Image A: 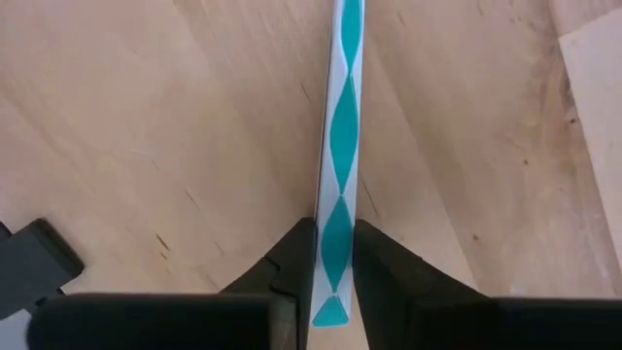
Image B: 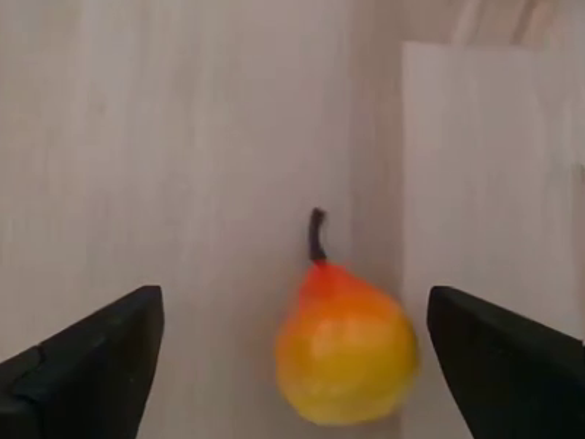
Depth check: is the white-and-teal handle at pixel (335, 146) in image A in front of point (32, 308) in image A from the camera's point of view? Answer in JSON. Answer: {"result": true}
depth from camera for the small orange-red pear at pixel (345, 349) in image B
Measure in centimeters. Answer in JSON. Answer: {"result_cm": 9.6}
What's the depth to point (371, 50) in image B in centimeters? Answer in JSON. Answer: {"result_cm": 13.7}
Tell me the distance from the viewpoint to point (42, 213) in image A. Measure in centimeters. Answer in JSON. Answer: {"result_cm": 11.5}
